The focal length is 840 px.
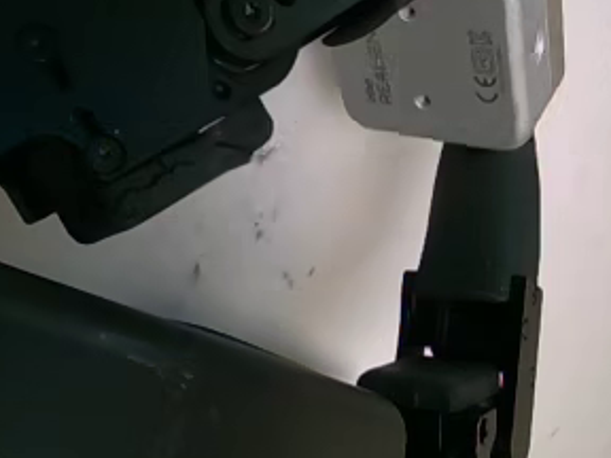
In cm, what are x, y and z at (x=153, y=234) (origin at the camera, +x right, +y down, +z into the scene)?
(-3.2, 0.1, 17.7)

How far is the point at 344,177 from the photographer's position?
21.4 cm

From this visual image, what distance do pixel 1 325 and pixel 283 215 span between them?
146 mm

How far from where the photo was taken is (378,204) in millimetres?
231

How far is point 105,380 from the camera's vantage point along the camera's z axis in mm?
66

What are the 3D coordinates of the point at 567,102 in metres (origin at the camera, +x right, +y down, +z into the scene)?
(0.093, -0.045, 0.291)

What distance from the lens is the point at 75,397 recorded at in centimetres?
6.4

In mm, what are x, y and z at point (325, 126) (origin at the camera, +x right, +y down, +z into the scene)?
(5, -25, 199)

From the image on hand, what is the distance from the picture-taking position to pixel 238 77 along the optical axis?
0.09m

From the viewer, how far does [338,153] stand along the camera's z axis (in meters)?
0.21

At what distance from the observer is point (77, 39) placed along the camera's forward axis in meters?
0.08

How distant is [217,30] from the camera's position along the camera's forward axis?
0.09 m

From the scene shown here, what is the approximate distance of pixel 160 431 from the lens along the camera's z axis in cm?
7.0
